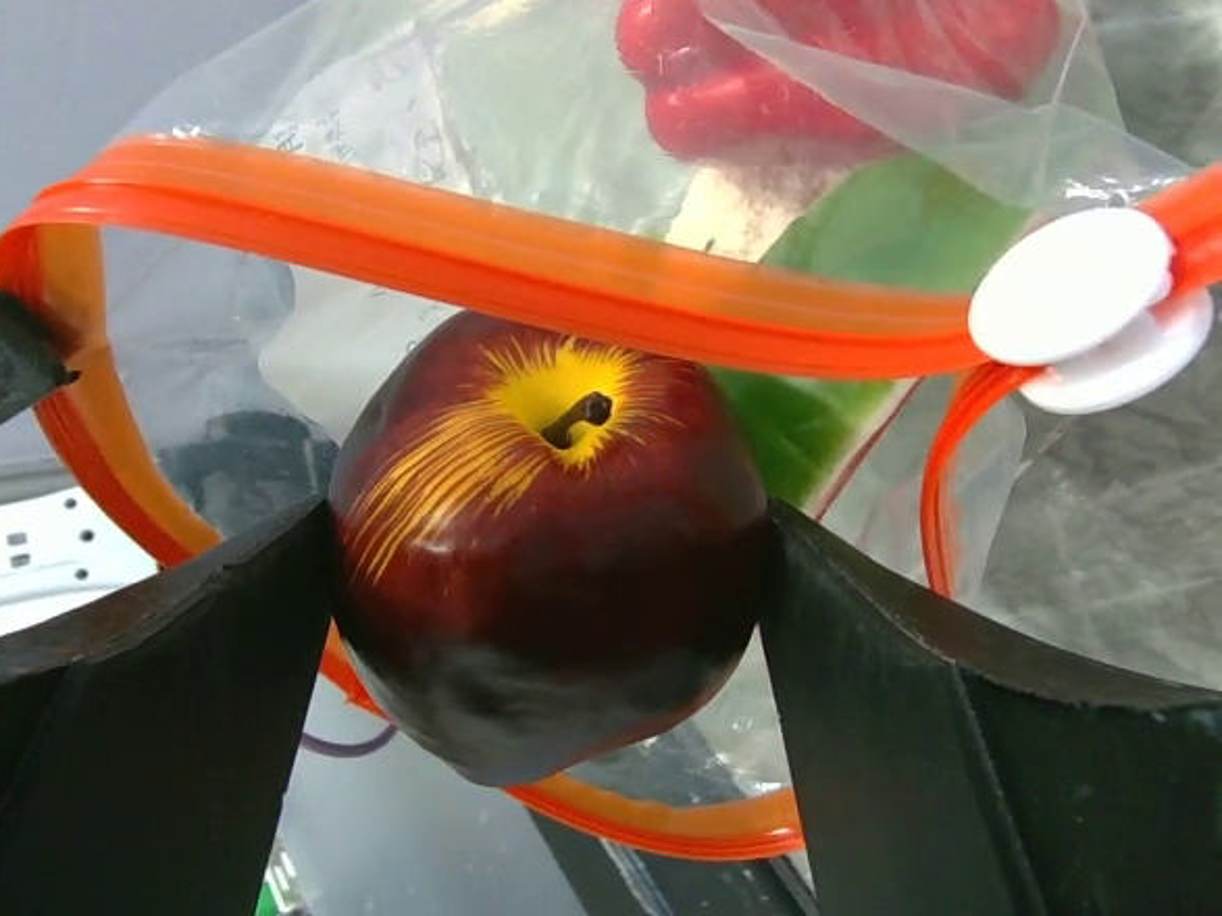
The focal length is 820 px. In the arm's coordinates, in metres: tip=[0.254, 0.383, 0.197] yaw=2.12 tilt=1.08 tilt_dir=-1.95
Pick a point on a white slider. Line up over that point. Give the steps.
White slider: at (1071, 307)
Going straight down, the gripper lands at: (971, 436)
Error right in the image ~ 0.086 m
Error up in the image ~ 0.034 m
Image right, in the arm's axes = (cos(yaw), sin(yaw)) = (cos(2.12), sin(2.12)) = (-0.522, 0.853)
Image up, in the arm's axes = (-sin(yaw), cos(yaw)) = (-0.853, -0.522)
Move = error right * image right + error up * image up = 0.086 * (-0.522, 0.853) + 0.034 * (-0.853, -0.522) = (-0.074, 0.056) m
New position = tip + move = (0.254, 0.383) + (-0.074, 0.056) = (0.180, 0.439) m
Distance to move = sqrt((-0.074)**2 + 0.056**2) = 0.093 m
Already lined up (within 0.02 m)? 0.093 >= 0.02, so no
